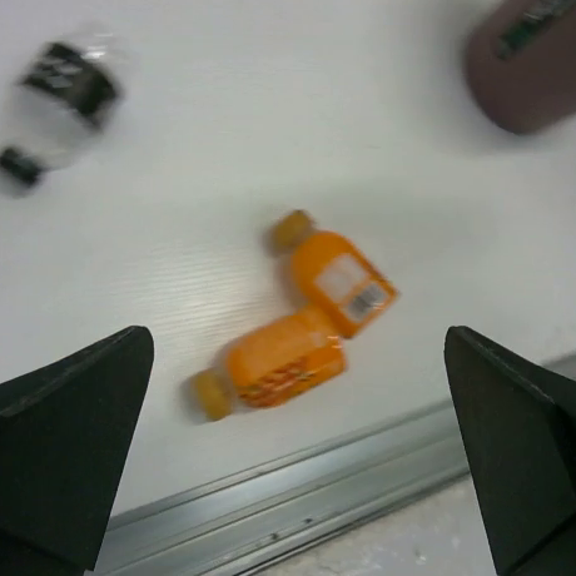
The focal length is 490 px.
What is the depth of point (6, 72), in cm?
38.0
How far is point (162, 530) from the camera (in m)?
0.372
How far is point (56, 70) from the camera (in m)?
0.341
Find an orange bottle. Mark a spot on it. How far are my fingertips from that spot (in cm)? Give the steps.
Where the fingertips would meet: at (297, 336), depth ≈ 14.9 cm
Orange bottle: at (286, 357), depth ≈ 36.7 cm
Forward = object depth - fingertip depth = 36.7 - 14.9 = 21.8 cm
Right of the fingertips ≈ -1.7 cm
Down from the fingertips ≈ 4.0 cm
Total distance = √(forward² + right² + down²) = √(21.8² + (-1.7)² + 4.0²) = 22.2 cm
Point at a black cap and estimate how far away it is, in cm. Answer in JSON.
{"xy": [14, 162], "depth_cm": 34.2}
